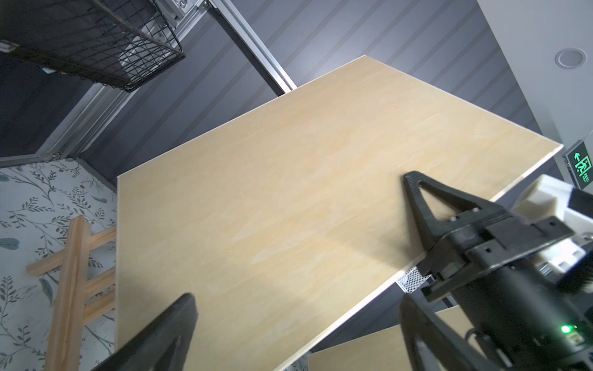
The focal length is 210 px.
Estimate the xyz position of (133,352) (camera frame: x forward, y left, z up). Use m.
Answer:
(0.062, 0.049, -0.047)

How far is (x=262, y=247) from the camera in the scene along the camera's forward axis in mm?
196

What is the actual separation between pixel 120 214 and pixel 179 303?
23.3 centimetres

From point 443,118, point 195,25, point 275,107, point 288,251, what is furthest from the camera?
point 195,25

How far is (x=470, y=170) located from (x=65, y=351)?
43.0 cm

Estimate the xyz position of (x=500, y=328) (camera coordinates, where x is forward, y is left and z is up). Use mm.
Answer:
(128, -126, -83)

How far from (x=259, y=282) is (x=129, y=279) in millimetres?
131

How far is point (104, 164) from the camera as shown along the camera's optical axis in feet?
1.680

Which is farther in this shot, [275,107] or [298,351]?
[275,107]

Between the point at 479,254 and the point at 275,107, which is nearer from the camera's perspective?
the point at 479,254

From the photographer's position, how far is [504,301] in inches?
5.05

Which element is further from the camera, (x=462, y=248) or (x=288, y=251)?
(x=288, y=251)

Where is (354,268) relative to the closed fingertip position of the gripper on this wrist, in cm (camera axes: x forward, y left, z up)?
(7.4, -4.8, -1.3)

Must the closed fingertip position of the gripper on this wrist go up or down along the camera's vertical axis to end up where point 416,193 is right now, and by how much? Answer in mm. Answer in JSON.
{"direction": "up", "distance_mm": 44}

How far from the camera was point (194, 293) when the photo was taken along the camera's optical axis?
0.182m

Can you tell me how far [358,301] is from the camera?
0.157 m

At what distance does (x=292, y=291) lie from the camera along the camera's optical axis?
0.168 meters

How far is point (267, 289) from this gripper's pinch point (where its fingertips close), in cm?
8.8

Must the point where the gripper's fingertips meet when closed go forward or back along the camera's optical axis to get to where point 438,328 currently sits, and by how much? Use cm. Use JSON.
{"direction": "back", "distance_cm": 2.4}

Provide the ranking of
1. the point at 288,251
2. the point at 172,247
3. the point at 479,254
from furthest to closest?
the point at 172,247
the point at 288,251
the point at 479,254

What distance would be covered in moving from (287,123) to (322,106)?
0.060 metres

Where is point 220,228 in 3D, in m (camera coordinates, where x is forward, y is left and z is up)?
(0.216, 0.079, -0.042)

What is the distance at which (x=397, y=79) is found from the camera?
324 millimetres

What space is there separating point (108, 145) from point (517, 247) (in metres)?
0.712

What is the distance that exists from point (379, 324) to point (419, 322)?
0.769m

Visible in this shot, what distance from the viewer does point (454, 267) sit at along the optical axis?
142mm

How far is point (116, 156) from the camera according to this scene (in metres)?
0.511
